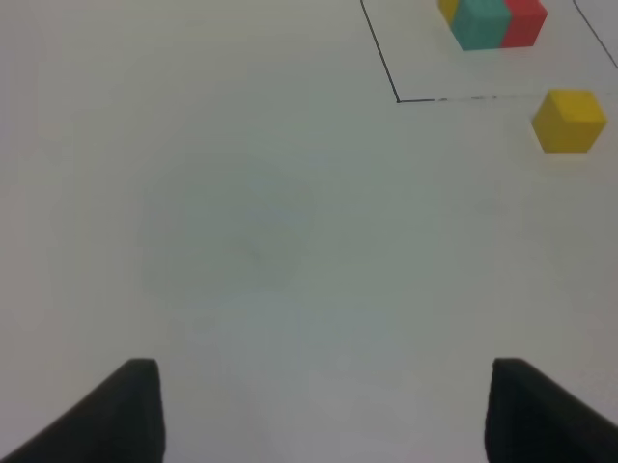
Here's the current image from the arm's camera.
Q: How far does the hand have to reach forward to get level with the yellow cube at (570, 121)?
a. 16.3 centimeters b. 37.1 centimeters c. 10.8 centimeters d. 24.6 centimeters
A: b. 37.1 centimeters
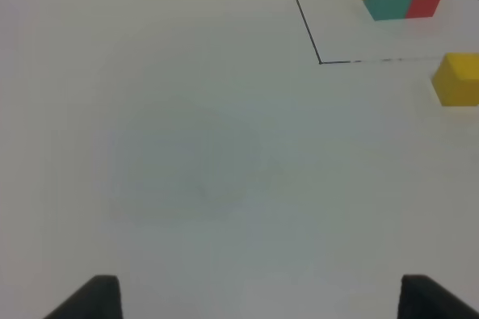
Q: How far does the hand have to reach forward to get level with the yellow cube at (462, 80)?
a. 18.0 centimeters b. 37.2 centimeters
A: b. 37.2 centimeters
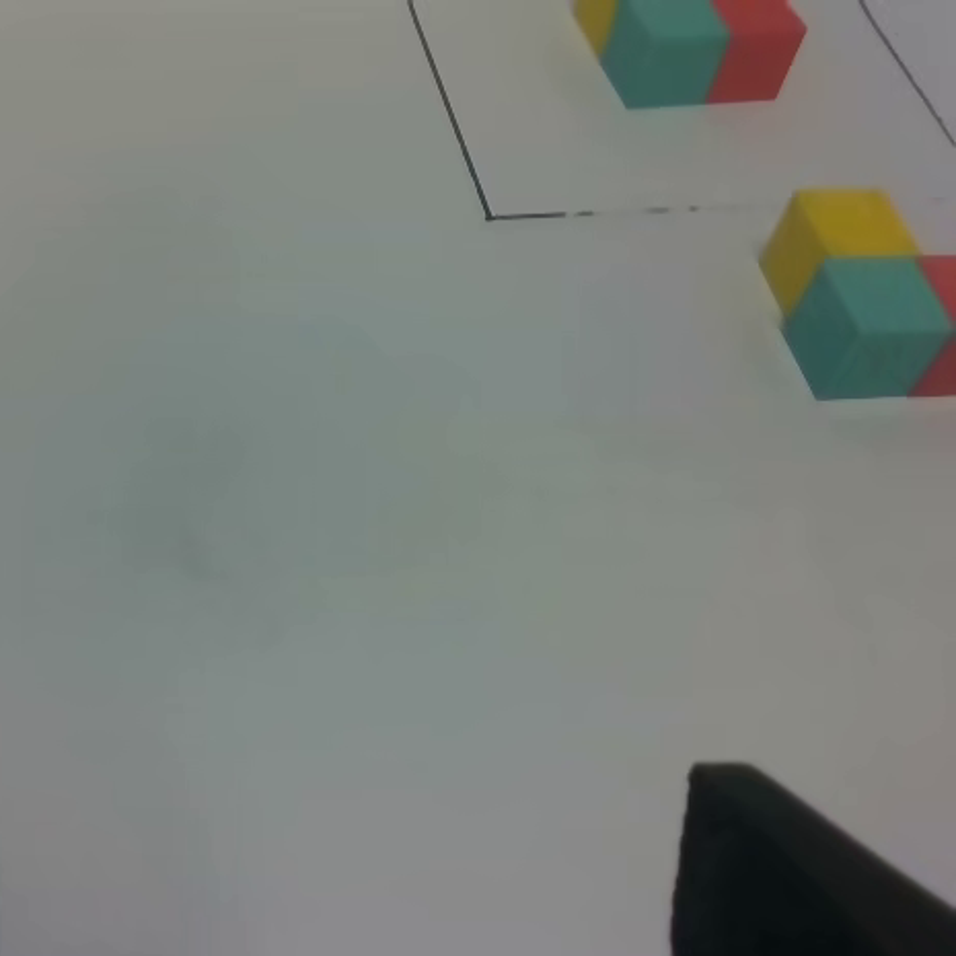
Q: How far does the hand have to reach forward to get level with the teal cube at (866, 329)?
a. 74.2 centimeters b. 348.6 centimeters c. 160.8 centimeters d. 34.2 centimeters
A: d. 34.2 centimeters
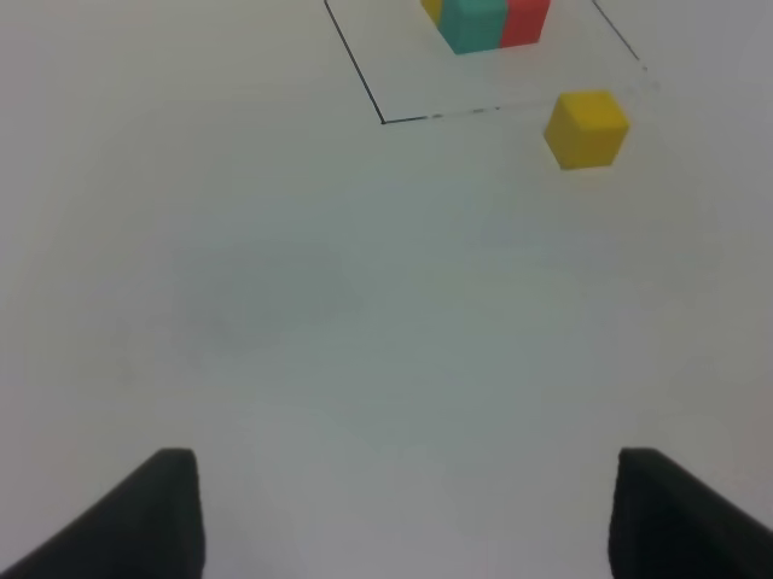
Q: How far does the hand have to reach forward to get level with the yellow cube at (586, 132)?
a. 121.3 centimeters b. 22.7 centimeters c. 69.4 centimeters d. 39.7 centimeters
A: d. 39.7 centimeters
